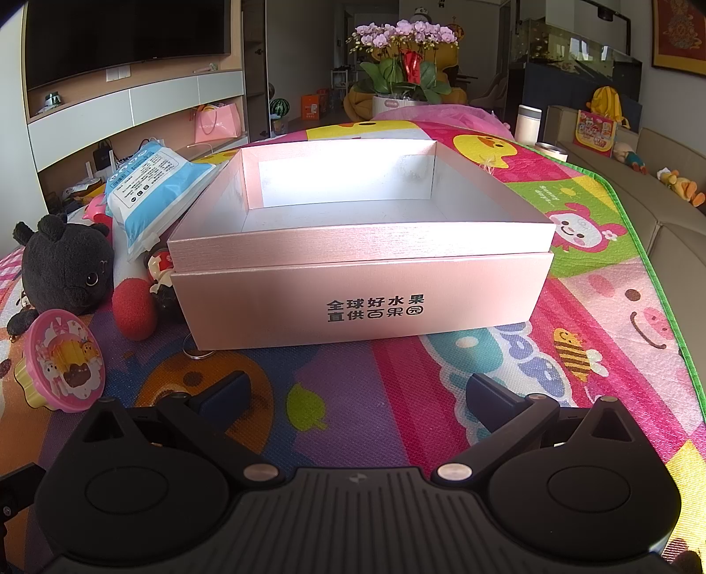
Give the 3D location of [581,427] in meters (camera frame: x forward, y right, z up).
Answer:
(0.064, 0.055, -0.032)

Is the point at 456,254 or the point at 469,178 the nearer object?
the point at 456,254

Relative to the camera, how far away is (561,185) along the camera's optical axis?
405mm

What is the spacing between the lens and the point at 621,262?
277 millimetres

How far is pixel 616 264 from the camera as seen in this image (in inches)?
10.85

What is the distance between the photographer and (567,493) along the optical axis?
0.04 m

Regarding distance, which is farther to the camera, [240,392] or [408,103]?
[408,103]

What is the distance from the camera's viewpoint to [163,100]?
1.24 meters

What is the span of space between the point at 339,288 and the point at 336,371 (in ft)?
0.14

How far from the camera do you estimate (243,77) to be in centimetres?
186.5

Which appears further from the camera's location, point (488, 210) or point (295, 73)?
point (295, 73)

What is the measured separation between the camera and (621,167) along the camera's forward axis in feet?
3.60

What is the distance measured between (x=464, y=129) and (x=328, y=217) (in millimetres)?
416

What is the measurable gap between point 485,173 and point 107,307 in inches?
11.71

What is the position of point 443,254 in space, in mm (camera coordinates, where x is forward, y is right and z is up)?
(154, 41, 20)

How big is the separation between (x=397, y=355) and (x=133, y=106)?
1.65 meters

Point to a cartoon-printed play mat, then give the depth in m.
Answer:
(441, 375), 0.160 m

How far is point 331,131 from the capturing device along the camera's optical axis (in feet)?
1.74

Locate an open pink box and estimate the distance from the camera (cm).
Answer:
(361, 304), 16.2 cm
